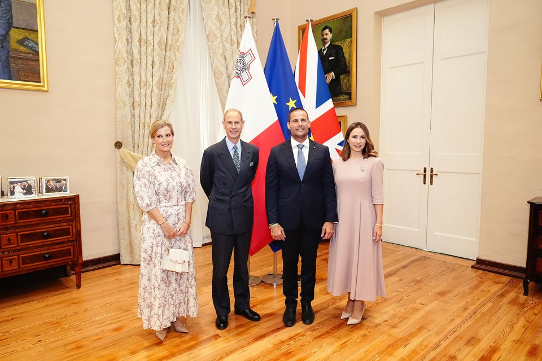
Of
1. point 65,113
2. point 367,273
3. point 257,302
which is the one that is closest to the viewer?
point 367,273

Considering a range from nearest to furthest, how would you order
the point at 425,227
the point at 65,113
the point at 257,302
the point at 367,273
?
the point at 367,273 → the point at 257,302 → the point at 65,113 → the point at 425,227

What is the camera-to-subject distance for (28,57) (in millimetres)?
3580

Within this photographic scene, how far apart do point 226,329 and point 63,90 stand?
2869 mm

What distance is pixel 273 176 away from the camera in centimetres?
271

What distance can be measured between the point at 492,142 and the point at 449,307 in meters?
1.81

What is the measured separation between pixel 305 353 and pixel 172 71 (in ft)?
11.4

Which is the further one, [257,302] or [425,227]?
[425,227]

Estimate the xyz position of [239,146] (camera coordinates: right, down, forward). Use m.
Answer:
(-0.23, -0.24, 2.73)

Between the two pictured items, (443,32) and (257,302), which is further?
(443,32)

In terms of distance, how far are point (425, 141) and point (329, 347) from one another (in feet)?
9.98

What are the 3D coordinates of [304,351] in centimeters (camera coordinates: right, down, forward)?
(21, 111, 244)

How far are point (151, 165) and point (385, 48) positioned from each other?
369cm

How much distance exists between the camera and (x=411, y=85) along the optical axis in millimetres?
4680

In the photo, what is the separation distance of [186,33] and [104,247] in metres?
2.79

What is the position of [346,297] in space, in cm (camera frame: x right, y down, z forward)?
(67, 103, 331)

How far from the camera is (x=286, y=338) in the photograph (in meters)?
2.60

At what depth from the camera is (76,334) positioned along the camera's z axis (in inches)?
106

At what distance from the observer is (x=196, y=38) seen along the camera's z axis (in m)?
4.83

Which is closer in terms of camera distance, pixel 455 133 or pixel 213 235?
pixel 213 235

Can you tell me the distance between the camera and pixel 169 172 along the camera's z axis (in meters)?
2.56

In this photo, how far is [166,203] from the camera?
2557mm

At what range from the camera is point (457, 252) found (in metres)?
4.41
